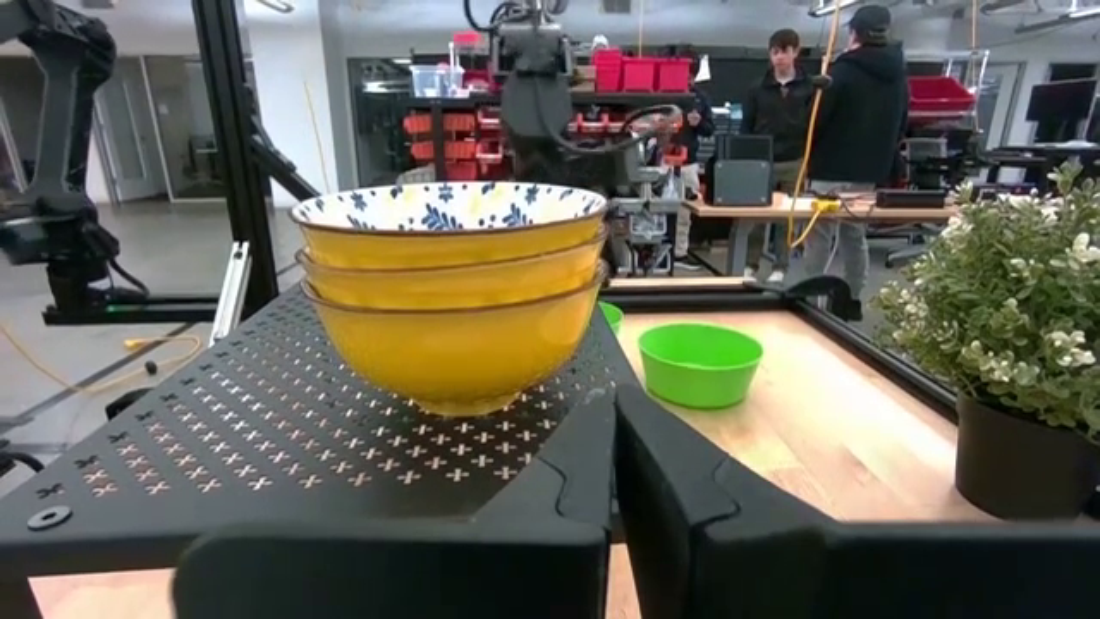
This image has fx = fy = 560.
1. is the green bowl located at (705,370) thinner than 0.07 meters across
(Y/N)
N
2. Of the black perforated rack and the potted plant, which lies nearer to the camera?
the black perforated rack
